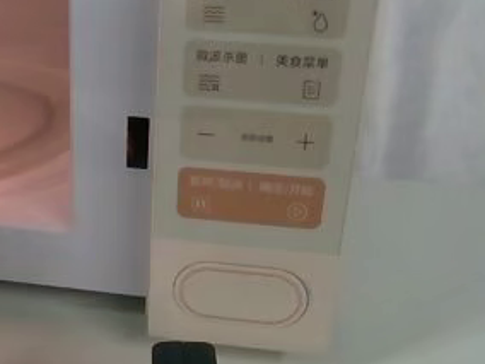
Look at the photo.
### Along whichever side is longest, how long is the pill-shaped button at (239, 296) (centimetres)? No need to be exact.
approximately 6 cm

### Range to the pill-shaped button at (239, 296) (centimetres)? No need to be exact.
approximately 29 cm

